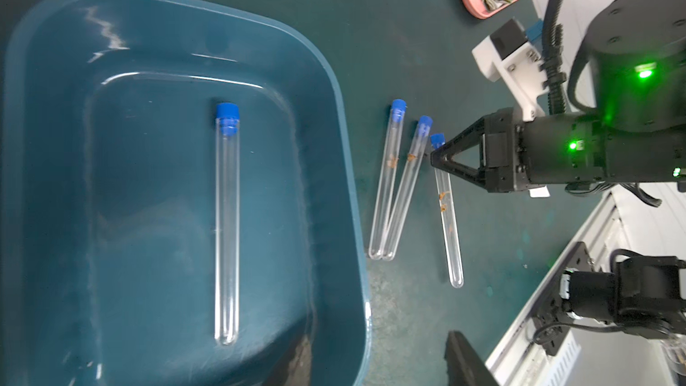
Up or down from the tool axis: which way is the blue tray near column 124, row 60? The gripper should go up.
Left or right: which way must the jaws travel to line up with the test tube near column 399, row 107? Going by the photo, right.
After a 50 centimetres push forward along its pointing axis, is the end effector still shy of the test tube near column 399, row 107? No
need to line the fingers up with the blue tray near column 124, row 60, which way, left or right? left
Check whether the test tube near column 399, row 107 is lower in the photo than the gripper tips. No.
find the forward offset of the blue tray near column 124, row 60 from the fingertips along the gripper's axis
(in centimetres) 14.5 centimetres forward.
